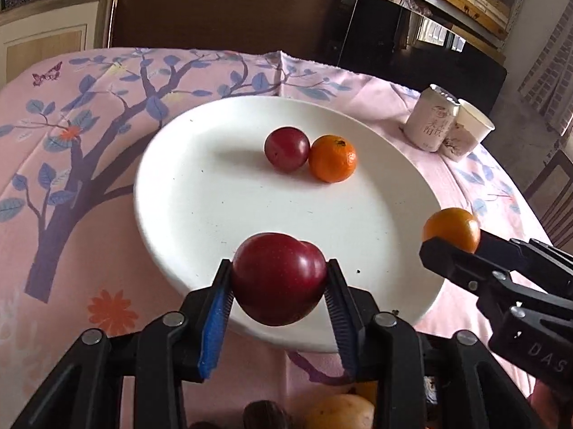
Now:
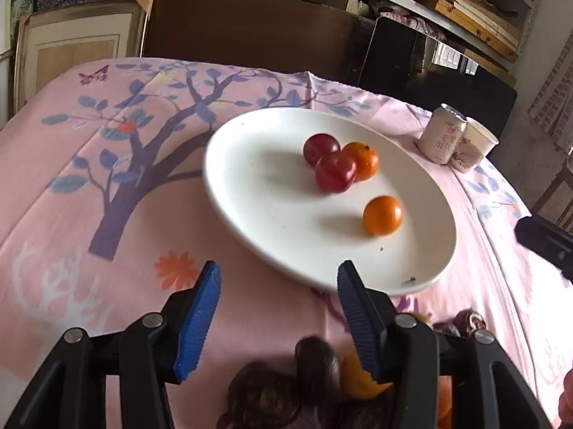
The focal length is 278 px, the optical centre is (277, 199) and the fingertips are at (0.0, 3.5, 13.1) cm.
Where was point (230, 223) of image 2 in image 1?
[156, 254]
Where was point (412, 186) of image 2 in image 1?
[397, 185]
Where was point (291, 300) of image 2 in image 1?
[243, 348]
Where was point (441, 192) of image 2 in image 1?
[432, 193]
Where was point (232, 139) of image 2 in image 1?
[178, 140]
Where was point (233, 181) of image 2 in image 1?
[176, 194]
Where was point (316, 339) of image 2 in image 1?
[268, 403]
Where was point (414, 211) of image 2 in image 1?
[399, 220]
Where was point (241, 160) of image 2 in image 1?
[189, 165]
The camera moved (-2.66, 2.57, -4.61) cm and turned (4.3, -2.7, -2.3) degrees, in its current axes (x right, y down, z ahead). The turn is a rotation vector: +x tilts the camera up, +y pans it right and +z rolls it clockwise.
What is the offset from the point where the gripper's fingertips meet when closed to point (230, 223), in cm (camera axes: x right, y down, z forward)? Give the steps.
Same point in image 1: (156, 254)
Lens distortion: too large to triangulate
Depth ≈ 18.0 cm
Right of the camera = (x − centre x) × depth / focal length = (230 − 277) × 18.0 / 278 = -3.0 cm
Down from the camera = (y − centre y) × depth / focal length = (223 − 199) × 18.0 / 278 = 1.6 cm
From the fingertips = (right, down, depth) − fingertips = (-3.0, 1.6, 18.0) − (0.0, 3.5, 13.1) = (-3.0, -1.9, 4.9) cm
Is that point where the fingertips would close? no
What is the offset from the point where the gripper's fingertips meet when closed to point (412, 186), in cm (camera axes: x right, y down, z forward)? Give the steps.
Same point in image 1: (397, 185)
Lens distortion: large, but it mostly cancels out here
With the camera's turn undone = (397, 185) rotated by (-4.3, 2.7, 2.3) degrees = (413, 211)
Disparity in y = 211 − 186 = 25 px
Pixels from centre = 211 − 199 = 12 px
Depth = (focal length × move down − pixels from centre × move ahead) / disparity = (278 × 2.57 − 12 × (-4.61)) / 25 = (714.46 − (-55.32)) / 25 = 769.78 / 25 = 30.8 cm
Right of the camera ≈ 16.3 cm
Down from the camera ≈ -1.6 cm
From the fingertips = (right, down, depth) − fingertips = (16.3, -1.6, 30.8) − (0.0, 3.5, 13.1) = (16.3, -5.1, 17.7) cm
Is that point where the fingertips would close? no
